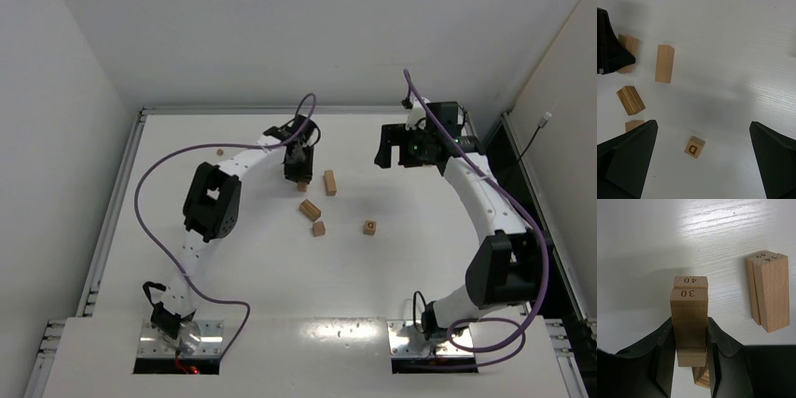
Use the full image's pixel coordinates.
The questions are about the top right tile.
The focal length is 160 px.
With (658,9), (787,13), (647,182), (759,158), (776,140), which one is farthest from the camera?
(647,182)

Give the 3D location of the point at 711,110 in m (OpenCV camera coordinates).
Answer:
(0.033, 0.024, 0.339)

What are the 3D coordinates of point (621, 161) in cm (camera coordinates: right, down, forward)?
(-4.0, 3.3, 8.8)

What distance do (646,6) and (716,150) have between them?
34.6 centimetres

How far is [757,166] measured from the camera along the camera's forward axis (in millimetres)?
322

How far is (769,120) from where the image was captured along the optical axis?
0.310 metres

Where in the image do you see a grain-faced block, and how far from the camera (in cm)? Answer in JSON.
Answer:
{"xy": [630, 100], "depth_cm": 35.6}

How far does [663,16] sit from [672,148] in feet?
0.949

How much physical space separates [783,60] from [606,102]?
0.405 meters

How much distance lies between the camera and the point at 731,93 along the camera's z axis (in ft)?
1.072

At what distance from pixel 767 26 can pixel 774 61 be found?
0.067 meters

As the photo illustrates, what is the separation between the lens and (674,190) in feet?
1.228

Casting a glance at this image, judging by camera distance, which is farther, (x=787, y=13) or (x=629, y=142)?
(x=787, y=13)

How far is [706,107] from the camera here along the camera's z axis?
341 millimetres

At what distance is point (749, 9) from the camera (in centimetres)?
30.7

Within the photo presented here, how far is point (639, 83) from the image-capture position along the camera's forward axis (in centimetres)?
38.0

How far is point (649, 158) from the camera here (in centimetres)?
13.1

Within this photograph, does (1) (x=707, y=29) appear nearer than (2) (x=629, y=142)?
No
